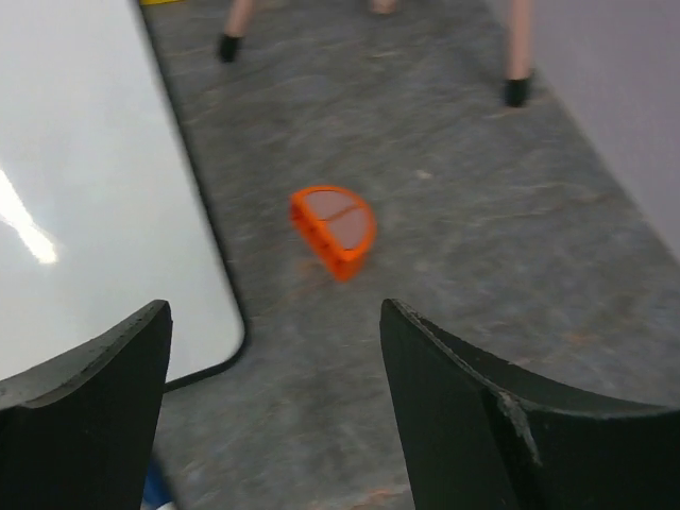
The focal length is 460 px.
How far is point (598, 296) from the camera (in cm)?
31.0
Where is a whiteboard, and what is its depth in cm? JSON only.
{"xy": [22, 222], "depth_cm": 21.7}
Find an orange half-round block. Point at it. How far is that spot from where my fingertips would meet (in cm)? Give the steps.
Where the fingertips would meet: at (277, 309), depth ≈ 14.9 cm
Orange half-round block: at (332, 217), depth ≈ 30.5 cm
Ahead = object depth − fingertip depth = 30.5 − 14.9 = 15.6 cm
Right of the fingertips ≈ 3.5 cm
Down from the fingertips ≈ -4.3 cm
Straight-line distance = √(ahead² + right² + down²) = √(15.6² + 3.5² + (-4.3)²) = 16.6 cm
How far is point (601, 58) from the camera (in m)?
0.38
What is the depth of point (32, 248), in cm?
22.1
